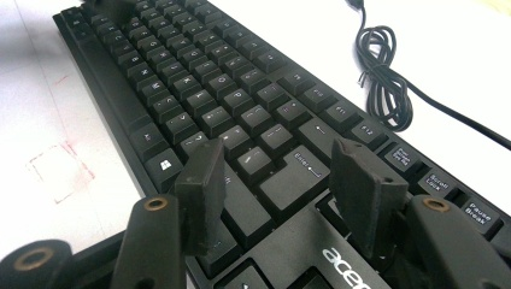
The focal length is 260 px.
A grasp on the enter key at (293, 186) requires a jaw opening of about 20 millimetres.
